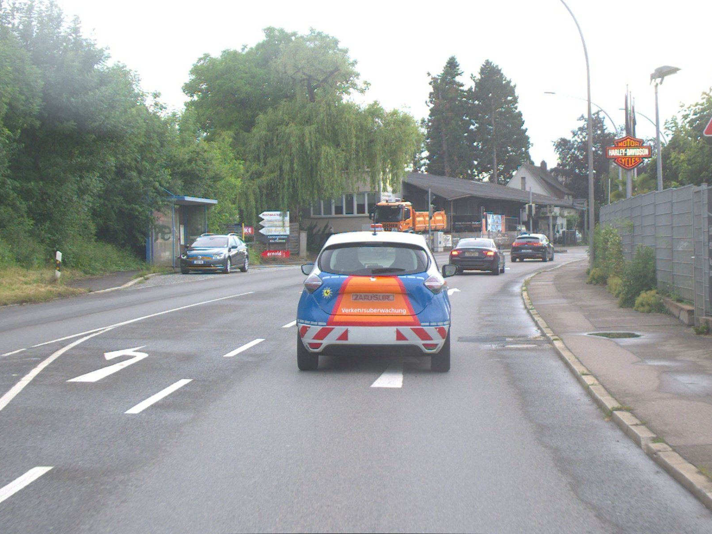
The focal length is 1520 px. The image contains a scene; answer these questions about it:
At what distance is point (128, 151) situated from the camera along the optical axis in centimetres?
5894

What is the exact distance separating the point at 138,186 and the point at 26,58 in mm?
14142

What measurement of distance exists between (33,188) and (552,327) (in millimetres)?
26109

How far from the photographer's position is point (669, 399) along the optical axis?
13.5 m

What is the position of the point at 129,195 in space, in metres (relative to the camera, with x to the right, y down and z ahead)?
(-8.75, -2.74, 58.74)

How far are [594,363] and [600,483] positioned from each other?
7.78 m

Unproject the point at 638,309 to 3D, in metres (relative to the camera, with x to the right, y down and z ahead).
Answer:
(5.20, 0.78, 28.06)

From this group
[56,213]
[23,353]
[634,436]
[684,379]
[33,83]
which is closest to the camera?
[634,436]

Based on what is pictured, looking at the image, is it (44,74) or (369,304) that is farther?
(44,74)

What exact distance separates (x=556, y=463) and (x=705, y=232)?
14209 mm

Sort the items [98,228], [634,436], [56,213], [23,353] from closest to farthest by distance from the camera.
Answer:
[634,436] < [23,353] < [56,213] < [98,228]

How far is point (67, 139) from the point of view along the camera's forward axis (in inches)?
1957

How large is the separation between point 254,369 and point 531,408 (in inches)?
172

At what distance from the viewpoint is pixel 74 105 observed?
156 ft

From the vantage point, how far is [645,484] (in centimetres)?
938

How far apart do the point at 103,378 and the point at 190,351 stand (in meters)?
3.31

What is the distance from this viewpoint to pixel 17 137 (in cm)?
4216

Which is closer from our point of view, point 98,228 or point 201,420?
point 201,420

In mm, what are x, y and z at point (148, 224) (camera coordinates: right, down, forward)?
(-8161, -1669, 59866)

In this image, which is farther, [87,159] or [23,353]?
[87,159]

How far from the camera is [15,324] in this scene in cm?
2515

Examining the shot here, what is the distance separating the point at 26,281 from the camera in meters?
39.1

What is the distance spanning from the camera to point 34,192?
47.3m
